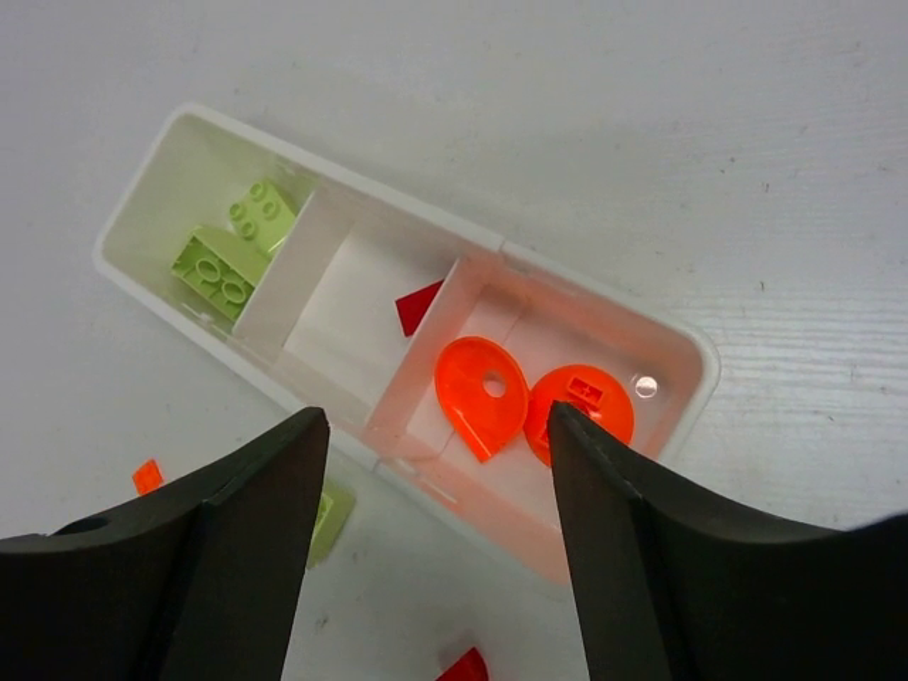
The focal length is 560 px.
Suppose the gripper grabbed at its current spot and missed the green block near (222, 268); from the camera's view, was the miss to the right or left of the green block near (222, 268)?
=> Right.
If a grasp were aimed at the exact centre of this view, on which side of the white tray near (317, 339) would the gripper close, left or right?
=> Right.
